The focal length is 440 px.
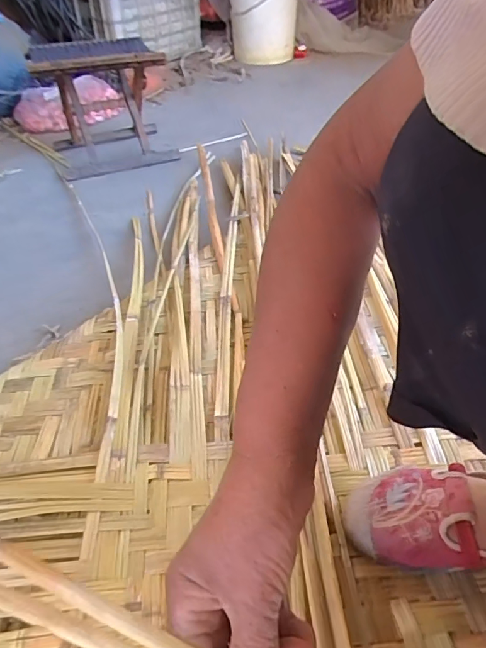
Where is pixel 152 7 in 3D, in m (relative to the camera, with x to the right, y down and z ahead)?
(-0.313, -1.100, 1.524)

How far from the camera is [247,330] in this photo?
64.8 cm

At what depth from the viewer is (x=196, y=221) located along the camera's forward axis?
836 mm

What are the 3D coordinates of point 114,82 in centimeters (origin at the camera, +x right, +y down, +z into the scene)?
(-44.5, -83.8, 152.5)

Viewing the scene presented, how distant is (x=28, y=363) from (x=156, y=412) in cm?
20.1

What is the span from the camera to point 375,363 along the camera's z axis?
577 millimetres

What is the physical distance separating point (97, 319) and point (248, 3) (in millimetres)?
1385

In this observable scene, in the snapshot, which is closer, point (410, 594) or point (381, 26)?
point (410, 594)

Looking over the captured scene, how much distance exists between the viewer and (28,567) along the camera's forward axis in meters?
0.20

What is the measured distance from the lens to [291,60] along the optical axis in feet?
5.92

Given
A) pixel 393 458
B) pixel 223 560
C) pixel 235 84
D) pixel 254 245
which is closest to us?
pixel 223 560

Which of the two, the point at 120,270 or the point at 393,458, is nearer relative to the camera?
the point at 393,458

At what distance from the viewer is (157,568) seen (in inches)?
15.75

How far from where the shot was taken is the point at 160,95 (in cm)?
149.4

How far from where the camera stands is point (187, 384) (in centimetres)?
54.9

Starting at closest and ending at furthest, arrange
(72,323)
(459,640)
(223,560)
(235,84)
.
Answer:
(223,560)
(459,640)
(72,323)
(235,84)

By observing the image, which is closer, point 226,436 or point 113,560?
point 113,560

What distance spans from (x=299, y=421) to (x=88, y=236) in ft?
2.43

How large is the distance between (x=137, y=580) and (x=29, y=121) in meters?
1.35

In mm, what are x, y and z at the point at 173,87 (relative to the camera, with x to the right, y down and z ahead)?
(-244, -831, 1543)

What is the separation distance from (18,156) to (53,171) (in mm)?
147

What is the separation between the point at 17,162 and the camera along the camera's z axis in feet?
3.74

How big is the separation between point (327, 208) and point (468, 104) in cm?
14.5
